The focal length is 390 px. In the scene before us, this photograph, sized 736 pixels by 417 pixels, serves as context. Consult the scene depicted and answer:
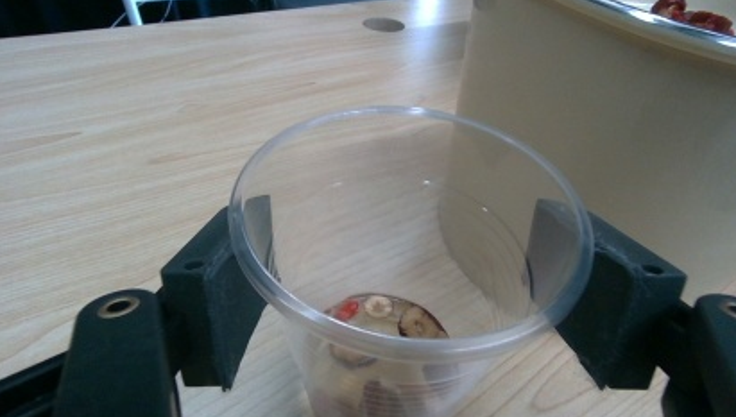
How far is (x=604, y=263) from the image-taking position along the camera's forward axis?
0.243ft

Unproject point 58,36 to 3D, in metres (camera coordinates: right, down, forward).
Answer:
(-0.301, -0.167, 0.374)

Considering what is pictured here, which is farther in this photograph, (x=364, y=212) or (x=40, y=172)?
(x=40, y=172)

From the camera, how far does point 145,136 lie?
266 mm

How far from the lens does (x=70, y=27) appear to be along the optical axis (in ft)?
5.616

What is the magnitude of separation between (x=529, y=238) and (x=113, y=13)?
223.0 centimetres

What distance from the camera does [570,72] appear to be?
5.09 inches

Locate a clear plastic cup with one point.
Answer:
[487, 265]

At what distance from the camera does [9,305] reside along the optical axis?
16.8cm

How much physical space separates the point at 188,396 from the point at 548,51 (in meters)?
0.182

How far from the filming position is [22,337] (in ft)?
0.520

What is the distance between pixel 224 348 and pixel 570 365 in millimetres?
153

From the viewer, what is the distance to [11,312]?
0.166 metres

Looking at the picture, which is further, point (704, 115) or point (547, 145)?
point (547, 145)

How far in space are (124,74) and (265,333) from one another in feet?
0.933

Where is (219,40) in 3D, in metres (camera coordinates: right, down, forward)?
(-0.151, -0.172, 0.395)

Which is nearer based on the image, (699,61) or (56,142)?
(699,61)

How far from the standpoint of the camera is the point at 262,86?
1.078 feet
